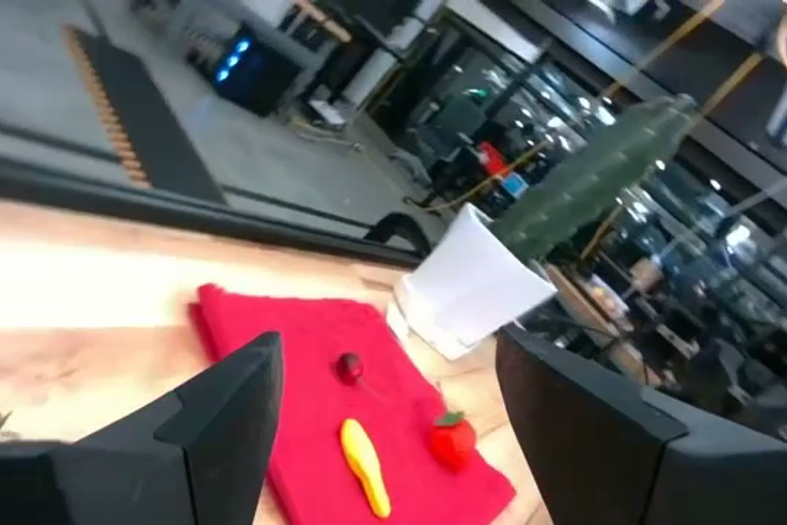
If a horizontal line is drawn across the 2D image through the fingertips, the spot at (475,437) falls below it.
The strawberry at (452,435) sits 12.2 in from the gripper's fingertips.
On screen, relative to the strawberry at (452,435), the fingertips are higher.
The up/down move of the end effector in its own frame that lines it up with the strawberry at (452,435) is 8.1 in down.
